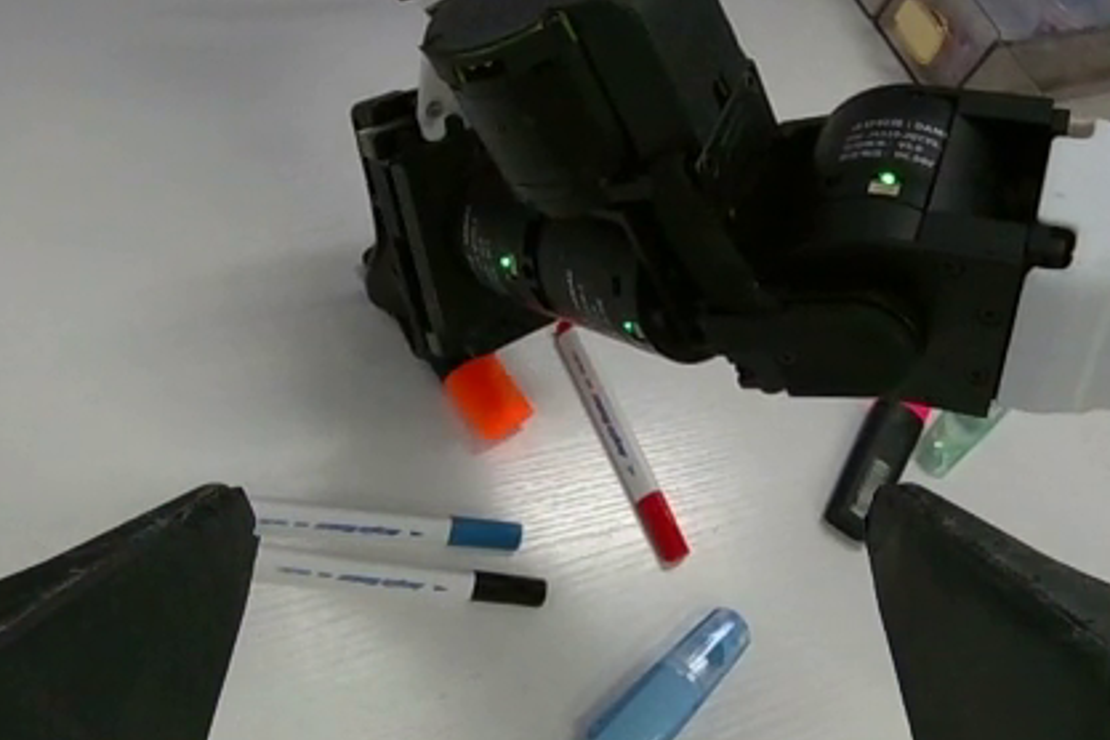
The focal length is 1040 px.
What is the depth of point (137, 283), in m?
0.435
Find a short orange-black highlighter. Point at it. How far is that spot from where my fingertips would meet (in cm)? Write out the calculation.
Where the fingertips would meet: at (557, 504), depth ≈ 14.9 cm
Short orange-black highlighter: at (488, 403), depth ≈ 44.3 cm
Ahead = object depth − fingertip depth = 44.3 − 14.9 = 29.4 cm
Right of the fingertips ≈ -4.1 cm
Down from the fingertips ≈ -1.1 cm
Distance = √(ahead² + right² + down²) = √(29.4² + (-4.1)² + (-1.1)²) = 29.7 cm
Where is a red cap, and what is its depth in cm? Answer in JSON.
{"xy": [661, 528], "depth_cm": 44.9}
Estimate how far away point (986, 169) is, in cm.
26.1
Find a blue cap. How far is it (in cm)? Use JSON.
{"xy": [485, 533], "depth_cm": 42.3}
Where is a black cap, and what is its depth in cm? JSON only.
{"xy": [509, 589], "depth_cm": 41.5}
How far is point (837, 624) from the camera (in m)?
0.461
